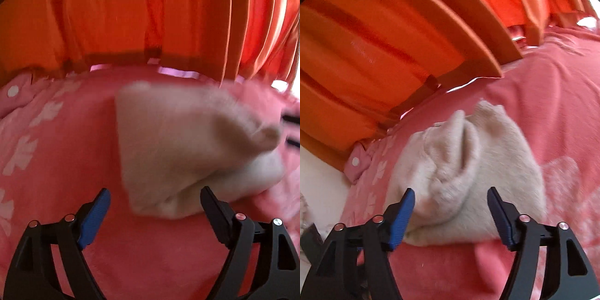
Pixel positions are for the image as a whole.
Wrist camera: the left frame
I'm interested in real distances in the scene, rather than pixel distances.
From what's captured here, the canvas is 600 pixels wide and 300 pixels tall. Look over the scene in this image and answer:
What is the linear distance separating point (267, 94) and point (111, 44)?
69.7 centimetres

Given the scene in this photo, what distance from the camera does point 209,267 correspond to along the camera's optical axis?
0.394ft

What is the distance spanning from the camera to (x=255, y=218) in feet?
0.484

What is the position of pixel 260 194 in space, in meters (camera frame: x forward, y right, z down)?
(0.170, 0.178, 0.071)

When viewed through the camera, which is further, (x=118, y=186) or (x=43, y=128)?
(x=43, y=128)

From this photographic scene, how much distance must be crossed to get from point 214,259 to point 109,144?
24.0 centimetres

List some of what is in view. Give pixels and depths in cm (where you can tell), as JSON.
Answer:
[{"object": "small fuzzy cream-white garment", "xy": [178, 147]}, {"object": "pink blanket", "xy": [57, 162], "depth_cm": 21.0}]

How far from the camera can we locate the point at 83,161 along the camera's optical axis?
217mm

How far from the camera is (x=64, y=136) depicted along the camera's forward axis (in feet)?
0.824

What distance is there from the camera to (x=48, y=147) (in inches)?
9.00

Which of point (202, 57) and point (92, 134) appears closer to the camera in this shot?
point (92, 134)

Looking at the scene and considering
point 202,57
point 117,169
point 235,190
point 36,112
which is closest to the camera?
point 235,190

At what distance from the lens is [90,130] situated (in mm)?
264

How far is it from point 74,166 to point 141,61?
0.500 metres

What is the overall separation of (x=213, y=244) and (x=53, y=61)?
2.179ft

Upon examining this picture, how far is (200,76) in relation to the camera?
486 mm

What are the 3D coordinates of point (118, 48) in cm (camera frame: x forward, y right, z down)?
(43.1, -12.2, -38.6)

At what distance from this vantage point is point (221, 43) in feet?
1.094
